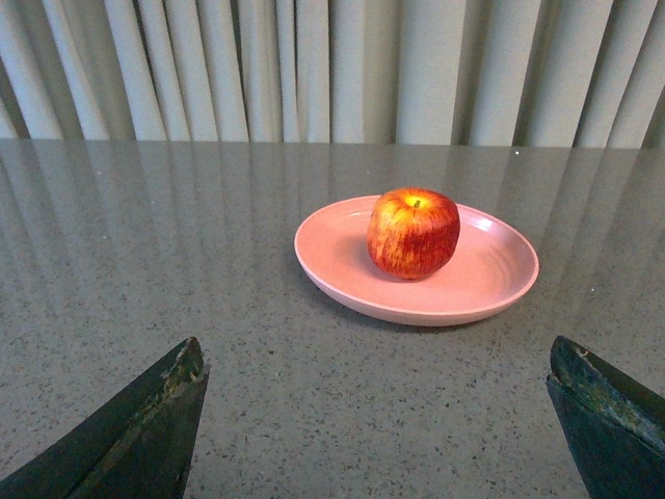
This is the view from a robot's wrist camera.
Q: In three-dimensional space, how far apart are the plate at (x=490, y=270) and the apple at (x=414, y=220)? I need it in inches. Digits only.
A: 3.8
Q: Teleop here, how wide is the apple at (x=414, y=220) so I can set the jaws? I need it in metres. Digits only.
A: 0.068
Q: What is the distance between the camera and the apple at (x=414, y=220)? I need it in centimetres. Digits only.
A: 29.3
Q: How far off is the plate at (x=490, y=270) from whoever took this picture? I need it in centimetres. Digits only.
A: 34.2
